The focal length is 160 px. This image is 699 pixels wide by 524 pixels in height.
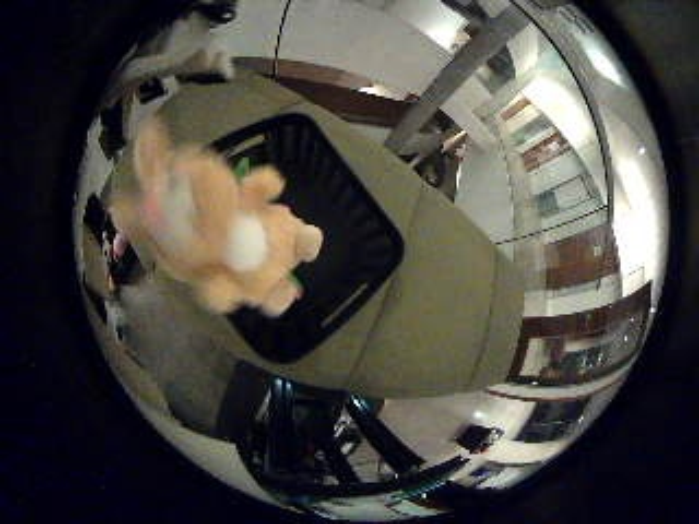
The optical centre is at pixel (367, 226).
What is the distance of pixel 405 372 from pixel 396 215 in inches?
18.78

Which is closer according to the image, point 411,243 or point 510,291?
point 411,243

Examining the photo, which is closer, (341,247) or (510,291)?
(341,247)

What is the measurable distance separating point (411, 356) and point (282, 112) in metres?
0.862

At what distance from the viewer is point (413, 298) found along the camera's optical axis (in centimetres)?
44.3

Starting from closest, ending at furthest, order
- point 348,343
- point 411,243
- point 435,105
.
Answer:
point 348,343
point 411,243
point 435,105

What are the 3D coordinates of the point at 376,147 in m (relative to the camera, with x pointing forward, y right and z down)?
(0.554, 0.024, -0.274)

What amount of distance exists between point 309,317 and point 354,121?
4834 millimetres

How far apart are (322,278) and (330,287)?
28mm

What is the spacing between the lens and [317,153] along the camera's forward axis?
33.8cm

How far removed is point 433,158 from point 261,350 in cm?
621.2

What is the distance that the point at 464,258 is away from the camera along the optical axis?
58.7 centimetres

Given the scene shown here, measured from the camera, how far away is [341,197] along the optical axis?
0.360m

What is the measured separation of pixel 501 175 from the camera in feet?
10.017

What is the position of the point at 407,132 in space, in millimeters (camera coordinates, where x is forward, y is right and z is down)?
(4482, 1125, -2764)

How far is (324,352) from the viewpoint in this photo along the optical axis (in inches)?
12.02

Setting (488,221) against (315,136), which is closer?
(315,136)

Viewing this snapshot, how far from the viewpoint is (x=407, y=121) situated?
419.5 centimetres

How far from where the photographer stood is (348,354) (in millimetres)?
325

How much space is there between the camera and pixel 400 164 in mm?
580

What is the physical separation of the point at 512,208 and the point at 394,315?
3.237m

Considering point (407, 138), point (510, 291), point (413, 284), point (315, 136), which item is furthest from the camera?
point (407, 138)

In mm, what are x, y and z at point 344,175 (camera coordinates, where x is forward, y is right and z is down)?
(310, -51, -94)
